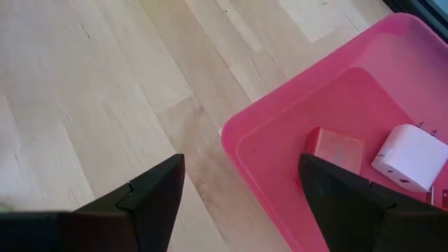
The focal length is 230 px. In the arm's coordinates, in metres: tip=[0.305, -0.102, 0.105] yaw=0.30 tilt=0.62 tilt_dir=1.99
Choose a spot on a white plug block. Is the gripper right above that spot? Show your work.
White plug block: at (409, 160)
Where the gripper would land: (243, 175)
Offset right in the picture ≈ 0.139 m
Offset up in the picture ≈ 0.010 m
Picture right, in the arm's axes = (cos(yaw), sin(yaw)) = (cos(0.30), sin(0.30)) = (0.955, 0.296)
Picture up, in the arm's axes = (-sin(yaw), cos(yaw)) = (-0.296, 0.955)
Move = offset right × picture right + offset up × picture up = 0.139 × (0.955, 0.296) + 0.010 × (-0.296, 0.955) = (0.130, 0.051) m
Goal = tip + move = (0.305, -0.102) + (0.130, 0.051) = (0.435, -0.051) m
Length of the move = √(0.130² + 0.051²) = 0.140 m
Lined up (within 0.02 m)? 0.140 ≥ 0.02, so no
